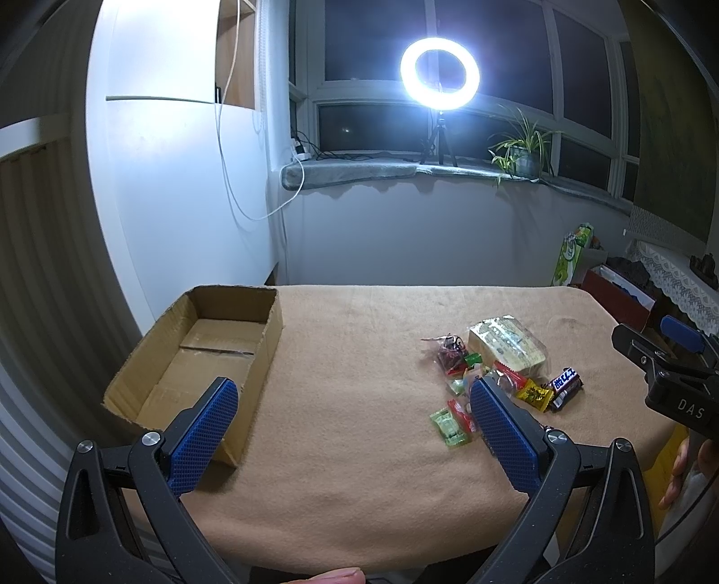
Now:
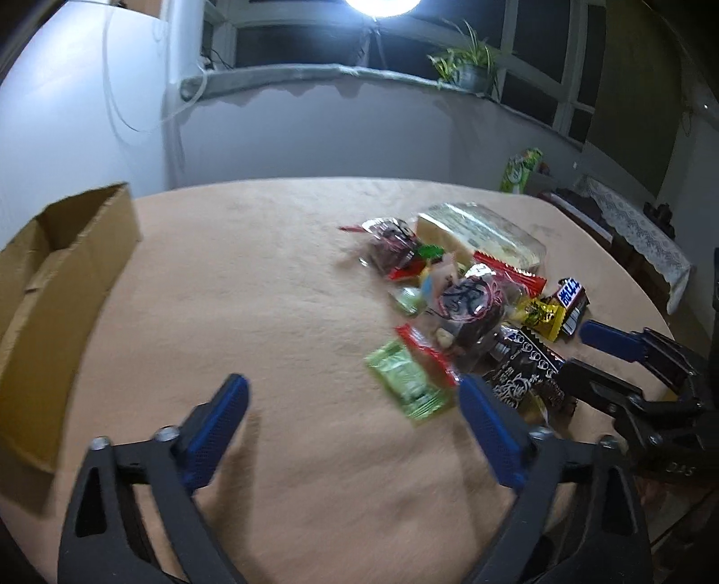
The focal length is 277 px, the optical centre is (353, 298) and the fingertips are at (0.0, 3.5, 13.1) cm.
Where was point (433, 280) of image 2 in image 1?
[468, 378]
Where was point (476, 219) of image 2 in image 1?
[506, 332]
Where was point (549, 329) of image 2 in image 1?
[541, 405]
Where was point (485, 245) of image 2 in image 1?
[506, 353]
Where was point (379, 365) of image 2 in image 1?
[436, 419]
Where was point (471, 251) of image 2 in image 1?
[496, 358]
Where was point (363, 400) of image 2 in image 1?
[427, 436]
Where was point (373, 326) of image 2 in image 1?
[436, 400]
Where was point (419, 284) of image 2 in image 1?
[462, 378]
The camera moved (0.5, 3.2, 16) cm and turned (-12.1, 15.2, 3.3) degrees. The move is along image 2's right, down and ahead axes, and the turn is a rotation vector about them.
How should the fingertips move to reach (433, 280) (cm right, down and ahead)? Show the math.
Same point in image 1: (468, 378)
Lens distortion: too large to triangulate
Depth ~ 16.2 cm
Right of the camera ~ 4.9 cm
Down from the camera ~ -1.1 cm
Offset = (right, down, depth) - fingertips = (4.9, -1.1, 16.2) - (0.0, 3.5, 13.1) = (4.9, -4.6, 3.1) cm
Between the fingers? no
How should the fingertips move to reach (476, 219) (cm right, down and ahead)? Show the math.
Same point in image 1: (506, 332)
Lens distortion: too large to triangulate
Depth ~ 22.3 cm
Right of the camera ~ 11.0 cm
Down from the camera ~ -7.1 cm
Offset = (right, down, depth) - fingertips = (11.0, -7.1, 22.3) - (0.0, 3.5, 13.1) = (11.0, -10.6, 9.2) cm
Between the fingers? no
